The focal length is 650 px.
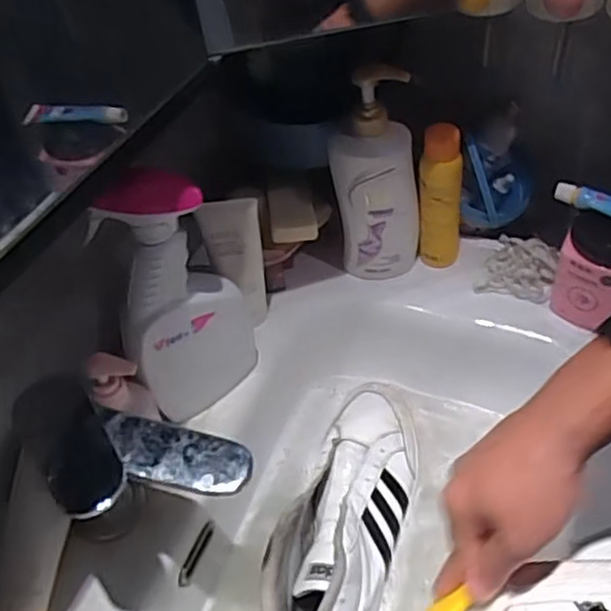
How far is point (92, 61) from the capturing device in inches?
36.48

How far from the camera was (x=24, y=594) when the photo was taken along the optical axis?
0.522 meters

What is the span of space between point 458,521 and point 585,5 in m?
0.425

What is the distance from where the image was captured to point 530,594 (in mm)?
446

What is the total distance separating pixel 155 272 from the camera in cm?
52.6

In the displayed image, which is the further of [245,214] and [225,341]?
[225,341]

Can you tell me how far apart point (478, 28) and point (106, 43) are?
20.01 inches

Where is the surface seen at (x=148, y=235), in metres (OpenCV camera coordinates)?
(-0.115, -0.054, 0.498)

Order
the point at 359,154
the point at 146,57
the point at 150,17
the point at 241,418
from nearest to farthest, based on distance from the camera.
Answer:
the point at 359,154 < the point at 241,418 < the point at 150,17 < the point at 146,57

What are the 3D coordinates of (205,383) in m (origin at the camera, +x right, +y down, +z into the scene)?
(-0.102, 0.079, 0.712)

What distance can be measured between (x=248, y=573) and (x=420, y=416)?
228 mm

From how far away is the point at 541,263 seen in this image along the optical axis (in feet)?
2.244

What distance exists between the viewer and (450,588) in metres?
0.465

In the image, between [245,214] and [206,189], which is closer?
[245,214]

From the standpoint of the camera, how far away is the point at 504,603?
0.449m

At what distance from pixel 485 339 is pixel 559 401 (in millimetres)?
313

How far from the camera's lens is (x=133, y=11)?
77.1 centimetres

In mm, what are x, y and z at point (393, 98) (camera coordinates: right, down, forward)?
(100, -234, 704)

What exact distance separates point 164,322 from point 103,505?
16.1 cm

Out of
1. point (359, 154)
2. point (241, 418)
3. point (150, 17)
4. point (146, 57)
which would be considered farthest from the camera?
point (146, 57)

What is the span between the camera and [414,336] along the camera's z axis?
0.723m

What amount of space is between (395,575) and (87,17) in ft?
2.401

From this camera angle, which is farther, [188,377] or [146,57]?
[146,57]
